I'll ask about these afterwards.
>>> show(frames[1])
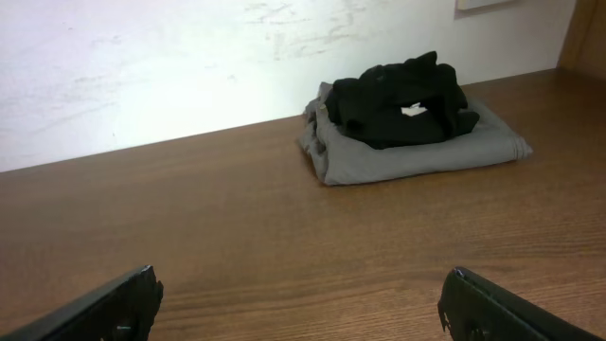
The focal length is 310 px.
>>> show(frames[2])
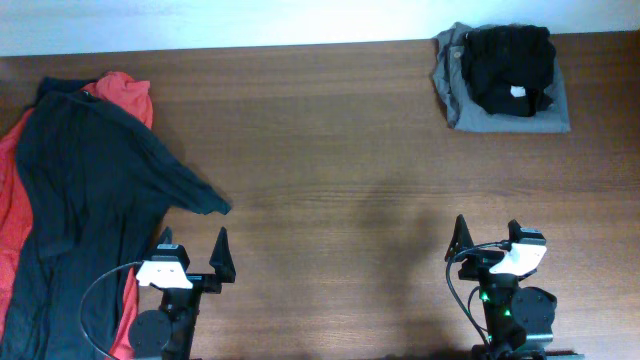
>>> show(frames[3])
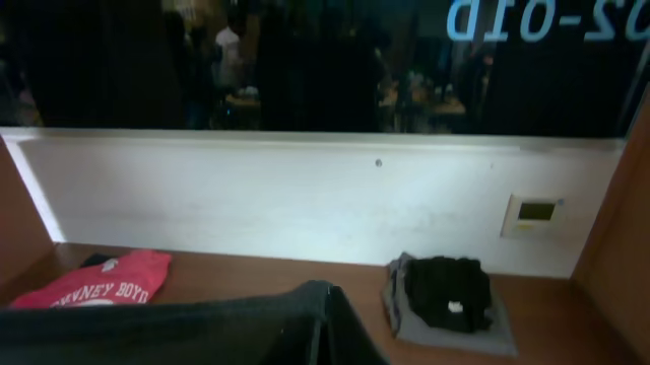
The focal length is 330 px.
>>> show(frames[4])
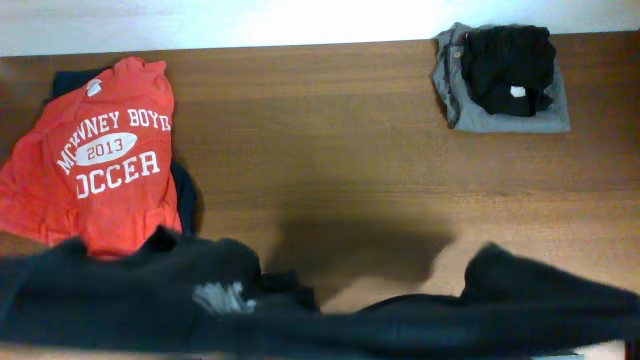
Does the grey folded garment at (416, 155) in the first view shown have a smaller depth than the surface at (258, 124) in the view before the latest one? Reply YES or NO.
YES
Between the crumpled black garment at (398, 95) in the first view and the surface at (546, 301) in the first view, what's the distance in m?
0.297 m
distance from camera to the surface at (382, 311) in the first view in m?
0.255 m
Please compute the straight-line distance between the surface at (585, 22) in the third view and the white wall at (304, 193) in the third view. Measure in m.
0.732 m
